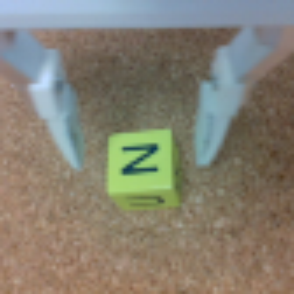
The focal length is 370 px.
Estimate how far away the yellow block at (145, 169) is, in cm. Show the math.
Real size ≈ 3.5 cm
Edges: (110, 169), (176, 169)
Size in pixels = 176 - 110 = 66 px
Distance = focal length × real size / size in pixels = 370 × 3.5 / 66 = 19.6 cm
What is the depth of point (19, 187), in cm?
24.4
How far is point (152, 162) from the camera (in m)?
0.19
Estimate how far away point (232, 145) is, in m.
0.22
